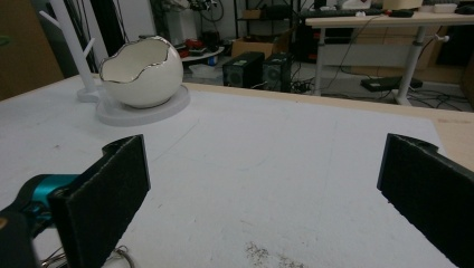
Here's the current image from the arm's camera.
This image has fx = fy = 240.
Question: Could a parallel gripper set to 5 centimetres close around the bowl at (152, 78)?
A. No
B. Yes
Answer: A.

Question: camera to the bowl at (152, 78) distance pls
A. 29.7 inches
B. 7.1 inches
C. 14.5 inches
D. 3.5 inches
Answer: C.

